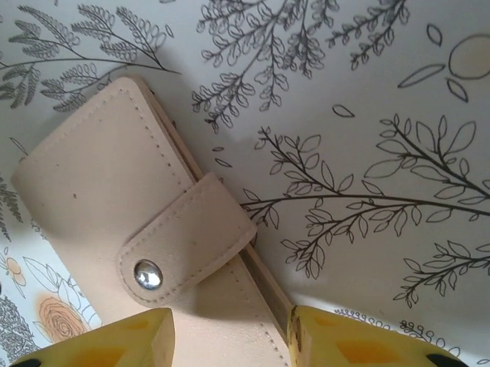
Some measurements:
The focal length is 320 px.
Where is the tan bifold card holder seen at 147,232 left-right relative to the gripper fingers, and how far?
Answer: 23 mm to the left.
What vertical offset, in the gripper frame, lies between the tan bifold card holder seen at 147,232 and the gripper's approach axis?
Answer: Roughly 24 mm up.
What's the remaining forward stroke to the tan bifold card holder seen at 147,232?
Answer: 10 mm more.
